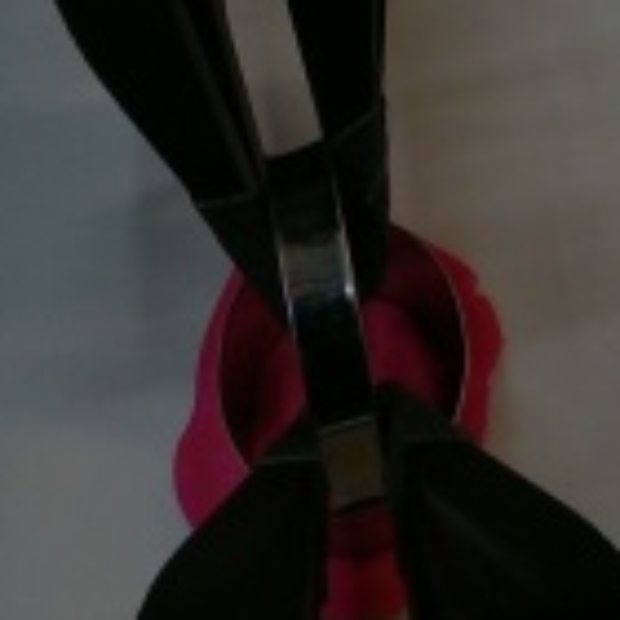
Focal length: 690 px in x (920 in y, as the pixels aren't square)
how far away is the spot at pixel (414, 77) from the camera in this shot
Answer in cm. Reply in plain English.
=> Depth: 18.8 cm.
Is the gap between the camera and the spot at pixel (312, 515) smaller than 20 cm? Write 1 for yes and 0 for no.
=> 1
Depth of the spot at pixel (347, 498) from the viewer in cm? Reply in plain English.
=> About 13.5 cm from the camera.
